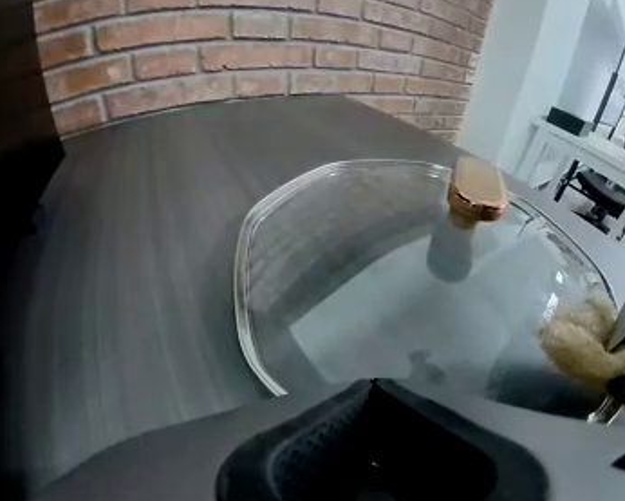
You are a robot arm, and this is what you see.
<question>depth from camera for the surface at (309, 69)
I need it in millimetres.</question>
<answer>553 mm.</answer>
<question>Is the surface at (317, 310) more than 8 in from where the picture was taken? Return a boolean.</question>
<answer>False</answer>
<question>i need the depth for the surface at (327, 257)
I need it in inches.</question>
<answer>7.5 in.</answer>
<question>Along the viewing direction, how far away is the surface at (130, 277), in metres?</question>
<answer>0.177 m.</answer>
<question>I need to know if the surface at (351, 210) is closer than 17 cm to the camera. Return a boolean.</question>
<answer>False</answer>
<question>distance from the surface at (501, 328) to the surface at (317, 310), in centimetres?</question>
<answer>11.6 cm.</answer>
